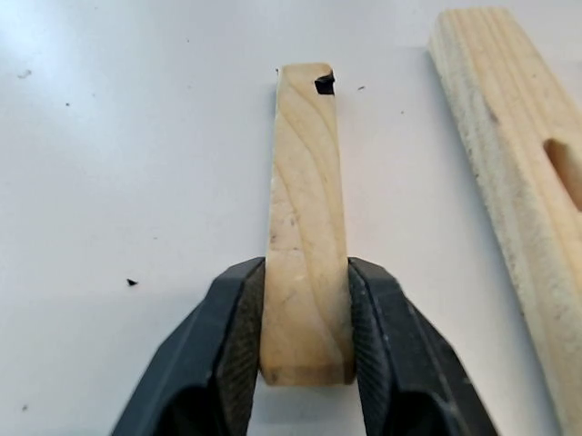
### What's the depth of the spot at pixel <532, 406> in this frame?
8.8 centimeters

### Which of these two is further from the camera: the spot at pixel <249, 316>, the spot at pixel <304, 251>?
The spot at pixel <304, 251>

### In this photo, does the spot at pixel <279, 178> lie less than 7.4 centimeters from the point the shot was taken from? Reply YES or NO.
NO

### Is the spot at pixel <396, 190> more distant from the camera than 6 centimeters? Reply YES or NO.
YES

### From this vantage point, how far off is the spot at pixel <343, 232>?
9.9 centimeters

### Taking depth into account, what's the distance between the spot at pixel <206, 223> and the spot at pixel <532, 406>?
13.5 centimeters

